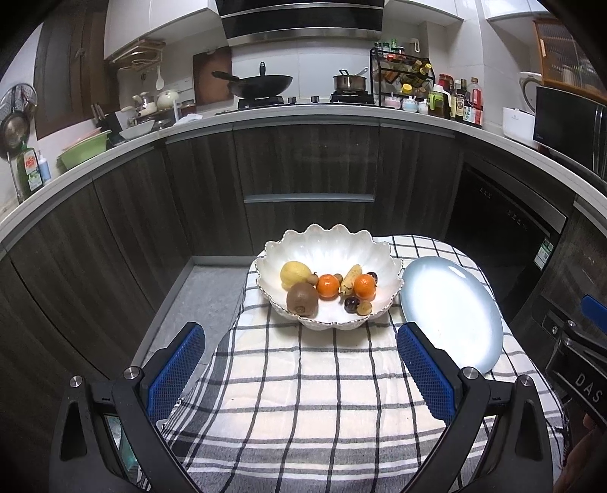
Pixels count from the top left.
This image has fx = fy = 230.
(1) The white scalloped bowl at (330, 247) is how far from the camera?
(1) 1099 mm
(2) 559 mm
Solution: (2) 559 mm
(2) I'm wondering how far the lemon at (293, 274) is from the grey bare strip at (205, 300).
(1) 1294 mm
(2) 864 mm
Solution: (2) 864 mm
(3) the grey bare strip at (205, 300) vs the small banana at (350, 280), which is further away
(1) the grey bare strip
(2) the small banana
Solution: (1) the grey bare strip
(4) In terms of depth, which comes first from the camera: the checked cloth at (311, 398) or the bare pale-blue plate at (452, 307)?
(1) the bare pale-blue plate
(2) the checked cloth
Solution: (2) the checked cloth
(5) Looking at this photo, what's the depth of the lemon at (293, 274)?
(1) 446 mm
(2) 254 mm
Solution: (1) 446 mm
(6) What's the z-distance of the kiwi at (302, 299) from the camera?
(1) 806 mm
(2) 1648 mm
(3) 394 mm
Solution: (3) 394 mm
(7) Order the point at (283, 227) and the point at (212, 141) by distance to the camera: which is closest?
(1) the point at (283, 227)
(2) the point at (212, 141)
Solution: (2) the point at (212, 141)
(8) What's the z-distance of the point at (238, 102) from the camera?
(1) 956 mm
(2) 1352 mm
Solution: (1) 956 mm
